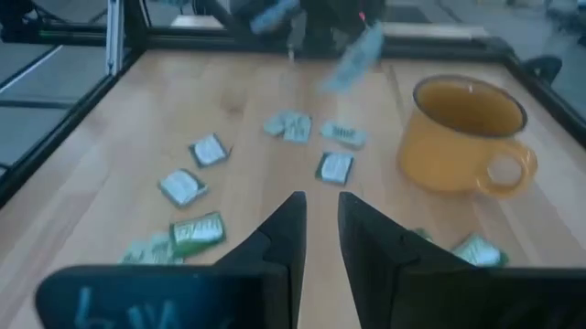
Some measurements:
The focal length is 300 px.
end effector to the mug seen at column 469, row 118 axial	25.0 cm
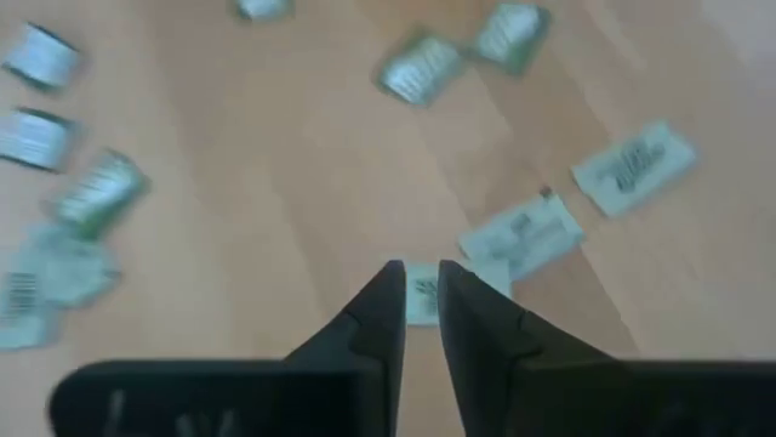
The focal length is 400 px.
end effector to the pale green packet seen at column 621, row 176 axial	11.1 cm
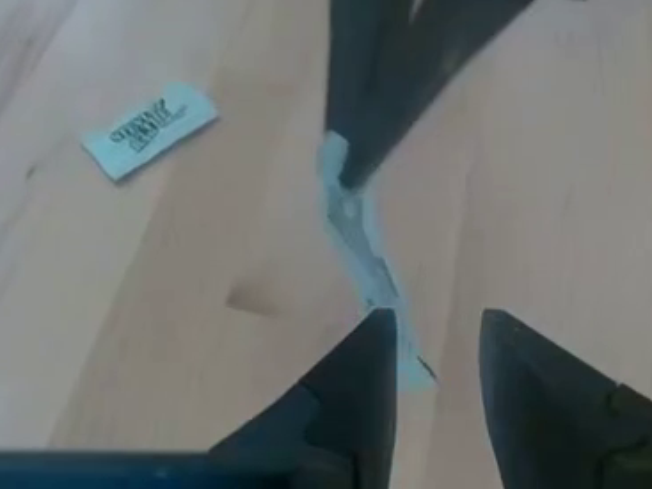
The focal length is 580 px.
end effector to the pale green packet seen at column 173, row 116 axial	19.4 cm
